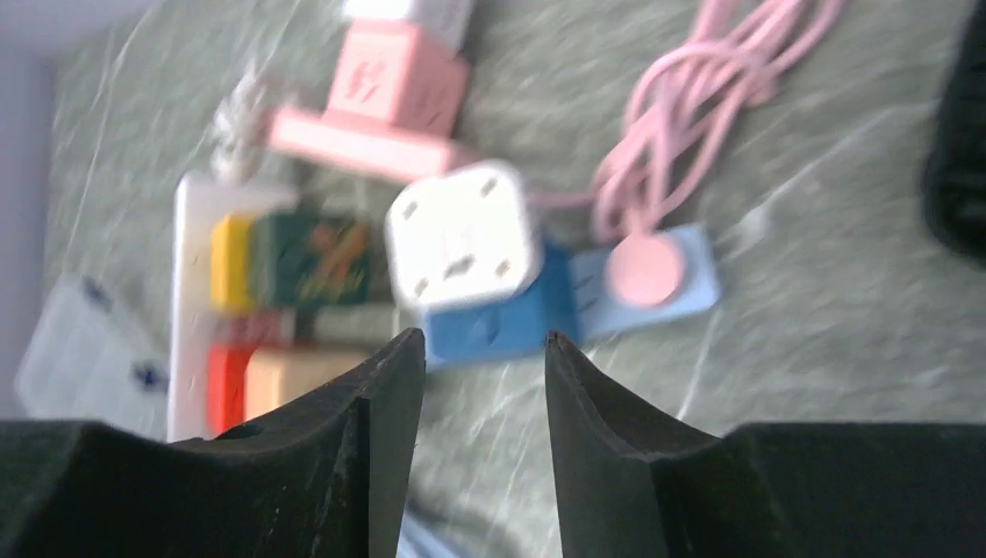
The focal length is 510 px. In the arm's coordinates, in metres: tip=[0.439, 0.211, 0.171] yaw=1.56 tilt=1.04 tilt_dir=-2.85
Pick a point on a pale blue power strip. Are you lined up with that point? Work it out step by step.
Pale blue power strip: pixel (498, 330)
Spot straight below the gripper: (604, 335)
Offset right in the image: about -0.032 m
Offset up in the image: about 0.003 m
Image right, in the arm's axes = (cos(yaw), sin(yaw)) = (cos(1.56), sin(1.56)) = (0.011, 1.000)
Image up, in the arm's axes = (-sin(yaw), cos(yaw)) = (-1.000, 0.011)
Move = offset right * image right + offset up * image up = -0.032 * (0.011, 1.000) + 0.003 * (-1.000, 0.011) = (-0.003, -0.032) m
Goal = tip + move = (0.439, 0.211) + (-0.003, -0.032) = (0.436, 0.179) m
Length of the move = sqrt((-0.003)^2 + (-0.032)^2) = 0.032 m
Lined up (within 0.02 m)? 0.032 >= 0.02, so no
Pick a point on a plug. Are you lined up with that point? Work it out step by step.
Plug: pixel (461, 231)
Spot straight below the gripper: (604, 335)
Offset right in the image: about -0.041 m
Offset up in the image: about 0.046 m
Image right, in the arm's axes = (cos(yaw), sin(yaw)) = (cos(1.56), sin(1.56)) = (0.011, 1.000)
Image up, in the arm's axes = (-sin(yaw), cos(yaw)) = (-1.000, 0.011)
Move = offset right * image right + offset up * image up = -0.041 * (0.011, 1.000) + 0.046 * (-1.000, 0.011) = (-0.046, -0.040) m
Goal = tip + move = (0.439, 0.211) + (-0.046, -0.040) = (0.393, 0.171) m
Length of the move = sqrt((-0.046)^2 + (-0.040)^2) = 0.061 m
Lined up (within 0.02 m)? 0.061 >= 0.02, so no
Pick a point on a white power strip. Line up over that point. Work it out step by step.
White power strip: pixel (207, 200)
Spot straight below the gripper: (604, 335)
Offset right in the image: about -0.264 m
Offset up in the image: about 0.090 m
Image right, in the arm's axes = (cos(yaw), sin(yaw)) = (cos(1.56), sin(1.56)) = (0.011, 1.000)
Image up, in the arm's axes = (-sin(yaw), cos(yaw)) = (-1.000, 0.011)
Move = offset right * image right + offset up * image up = -0.264 * (0.011, 1.000) + 0.090 * (-1.000, 0.011) = (-0.093, -0.263) m
Goal = tip + move = (0.439, 0.211) + (-0.093, -0.263) = (0.346, -0.052) m
Length of the move = sqrt((-0.093)^2 + (-0.263)^2) = 0.279 m
Lined up to begin with (within 0.02 m)? 0.279 >= 0.02, so no
